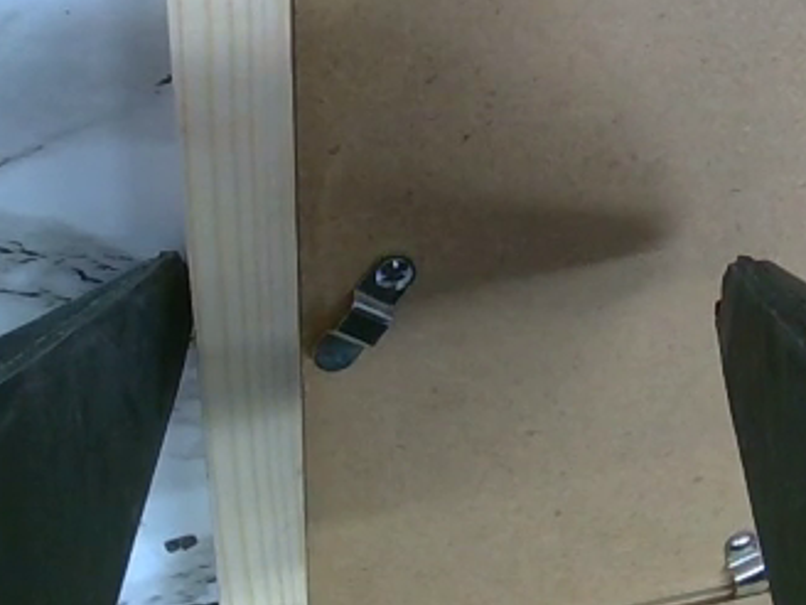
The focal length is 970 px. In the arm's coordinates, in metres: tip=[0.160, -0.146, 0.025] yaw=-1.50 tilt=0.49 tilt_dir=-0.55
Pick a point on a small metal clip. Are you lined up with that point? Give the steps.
Small metal clip: at (387, 281)
Where the gripper would land: (444, 255)
Error right in the picture ≈ -0.010 m
Error up in the picture ≈ -0.003 m
Picture right, in the arm's axes = (cos(yaw), sin(yaw)) = (cos(-1.50), sin(-1.50)) = (0.071, -0.997)
Picture up, in the arm's axes = (-sin(yaw), cos(yaw)) = (0.997, 0.071)
Move = error right · picture right + error up · picture up = -0.010 · (0.071, -0.997) + (-0.003) · (0.997, 0.071) = (-0.004, 0.010) m
New position = tip + move = (0.160, -0.146) + (-0.004, 0.010) = (0.156, -0.136) m
Length of the move = √((-0.004)² + 0.010²) = 0.011 m
Lined up (within 0.02 m)? 0.011 < 0.02, so yes
